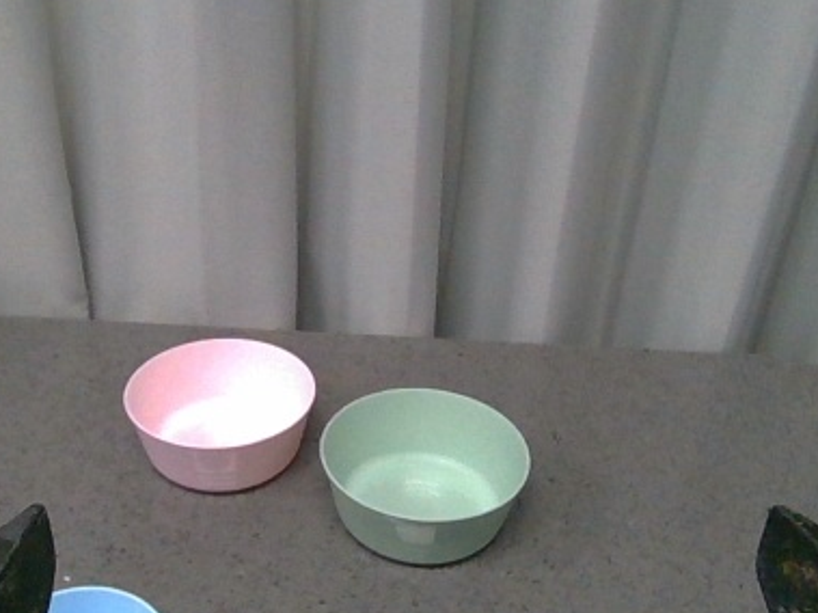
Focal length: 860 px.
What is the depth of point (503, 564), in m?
0.47
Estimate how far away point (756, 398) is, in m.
0.62
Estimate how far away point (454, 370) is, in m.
0.65
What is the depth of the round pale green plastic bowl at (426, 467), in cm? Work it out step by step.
True span ≈ 11.9 cm
Edge pixels: (326, 426), (506, 516)
Span in pixels = √((506 − 326)² + (516 − 426)²) = 201 px
Depth = focal length × true span / span in pixels = 860 × 11.9 / 201 = 50.9 cm
